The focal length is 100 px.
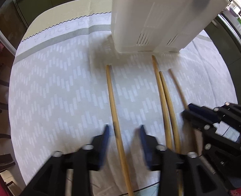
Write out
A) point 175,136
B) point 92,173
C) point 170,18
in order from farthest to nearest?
point 175,136
point 92,173
point 170,18

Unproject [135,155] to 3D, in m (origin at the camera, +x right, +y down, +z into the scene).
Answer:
(0.020, 0.077, 0.123)

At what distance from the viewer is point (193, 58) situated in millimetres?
180

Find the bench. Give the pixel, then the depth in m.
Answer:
(57, 93), 0.131 m

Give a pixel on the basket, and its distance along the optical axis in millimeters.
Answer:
[159,21], 94 millimeters

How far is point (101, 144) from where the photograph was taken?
0.082 m

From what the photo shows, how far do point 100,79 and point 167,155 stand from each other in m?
0.121

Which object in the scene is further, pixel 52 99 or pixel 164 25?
pixel 52 99

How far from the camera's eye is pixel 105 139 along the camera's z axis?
0.304 feet

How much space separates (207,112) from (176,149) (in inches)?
2.86

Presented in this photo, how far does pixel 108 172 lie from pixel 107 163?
0.014 meters

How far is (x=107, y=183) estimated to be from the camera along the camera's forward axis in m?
0.108

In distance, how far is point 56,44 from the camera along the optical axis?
0.150 metres

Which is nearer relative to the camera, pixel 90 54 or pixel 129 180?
pixel 129 180

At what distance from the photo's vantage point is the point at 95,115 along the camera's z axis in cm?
13.0

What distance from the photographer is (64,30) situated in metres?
0.161

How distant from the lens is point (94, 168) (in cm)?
6.3

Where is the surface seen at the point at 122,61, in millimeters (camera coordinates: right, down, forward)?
(2, -56, 153)

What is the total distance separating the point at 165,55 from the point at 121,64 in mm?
88
